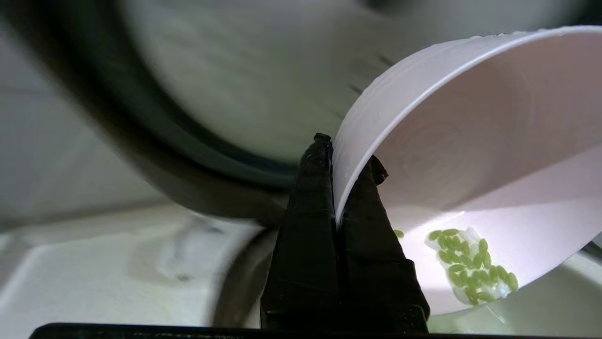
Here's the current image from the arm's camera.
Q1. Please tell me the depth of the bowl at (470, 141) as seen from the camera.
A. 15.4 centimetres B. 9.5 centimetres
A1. A

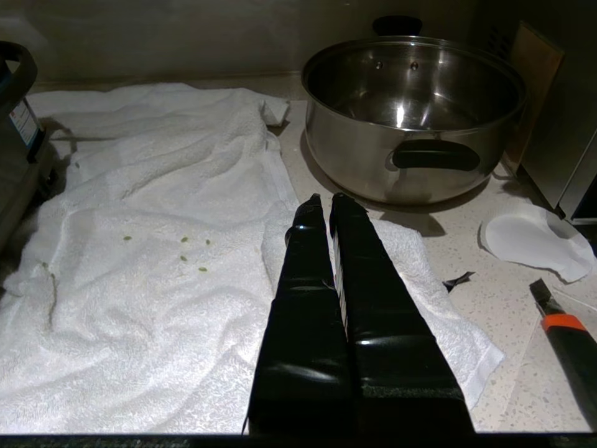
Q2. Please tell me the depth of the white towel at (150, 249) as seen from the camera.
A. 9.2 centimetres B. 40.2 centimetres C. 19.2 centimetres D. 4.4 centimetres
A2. B

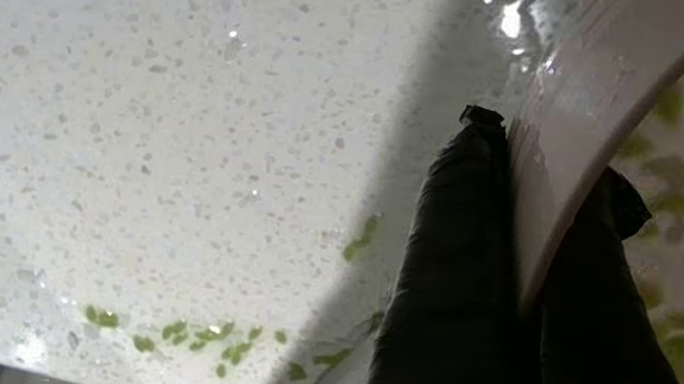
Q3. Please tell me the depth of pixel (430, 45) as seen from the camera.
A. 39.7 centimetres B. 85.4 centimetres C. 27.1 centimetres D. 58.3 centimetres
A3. C

